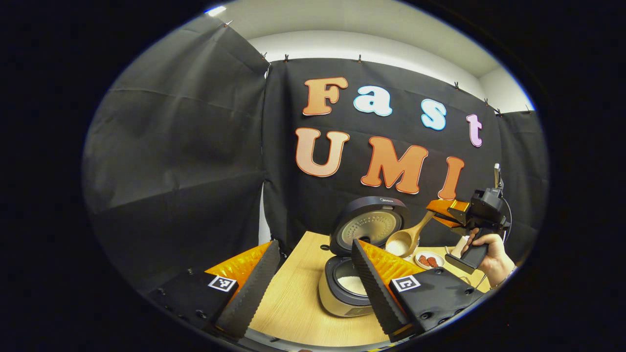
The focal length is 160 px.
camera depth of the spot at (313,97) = 87.3 cm
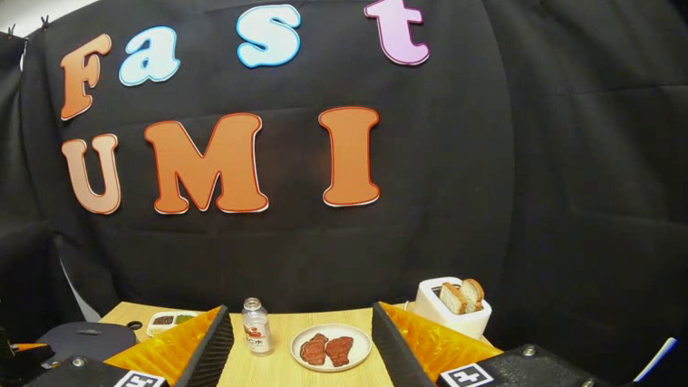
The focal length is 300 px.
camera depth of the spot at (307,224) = 83.4 cm
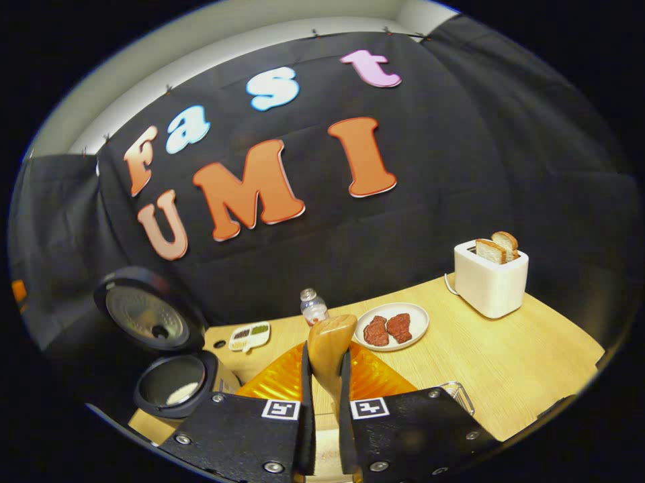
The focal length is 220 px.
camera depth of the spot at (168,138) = 63.9 cm
